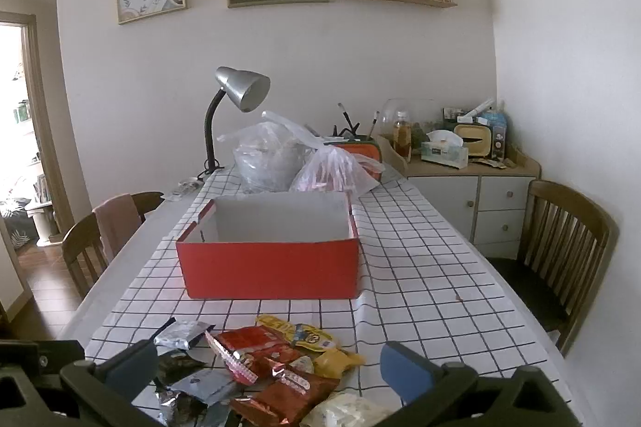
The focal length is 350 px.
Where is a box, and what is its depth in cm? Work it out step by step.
Pixel: (266, 246)
Opposite edges: (176, 246), (359, 245)
Size in the image = sqrt((359 - 176)^2 + (246 - 245)^2) = 183 px
Physical size: about 27.5 cm
Depth = focal length * physical size / size in the image = 350 * 27.5 / 183 = 52.6 cm
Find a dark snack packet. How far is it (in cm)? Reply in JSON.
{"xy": [279, 408], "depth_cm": 31.4}
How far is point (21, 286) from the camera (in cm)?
199.3
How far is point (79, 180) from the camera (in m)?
2.707
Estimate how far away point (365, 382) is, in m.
0.382
